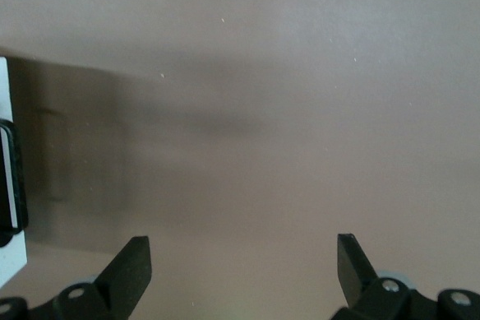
<question>How far to go forward till I'm level with the handle at <16, 189>?
A) 176 mm
B) 370 mm
C) 121 mm
D) 255 mm</question>
<answer>D</answer>
<question>In which direction and by how much should the end effector translate sideways to align with the handle at <16, 189>?
A) left 318 mm
B) right 318 mm</question>
<answer>A</answer>
